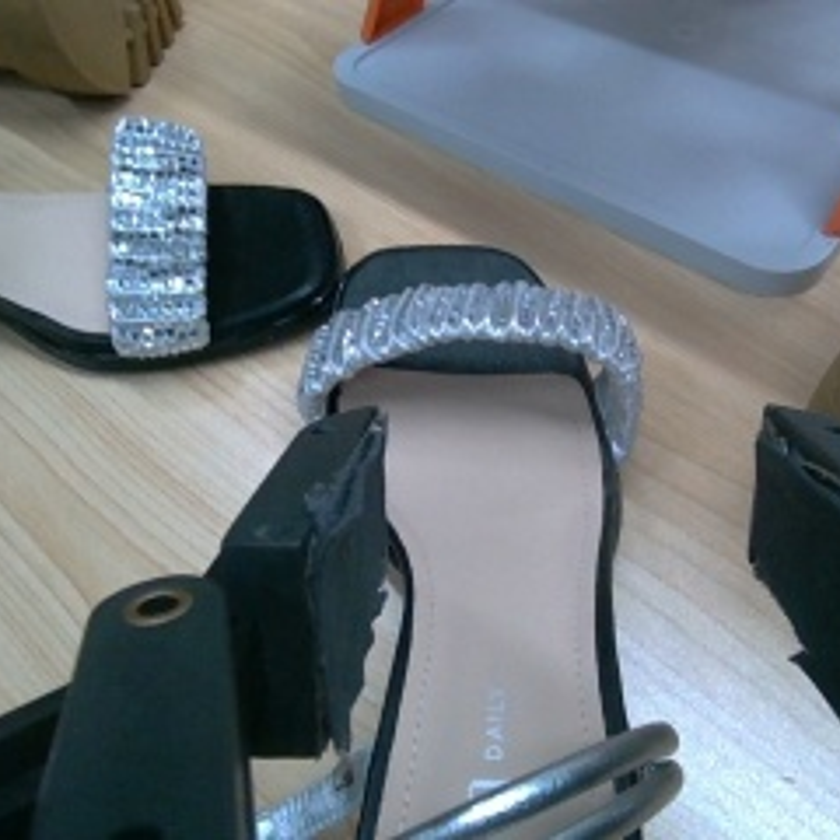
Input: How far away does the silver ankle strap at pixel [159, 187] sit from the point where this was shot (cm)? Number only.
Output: 25.4
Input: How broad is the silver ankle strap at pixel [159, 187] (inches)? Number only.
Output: 1.1
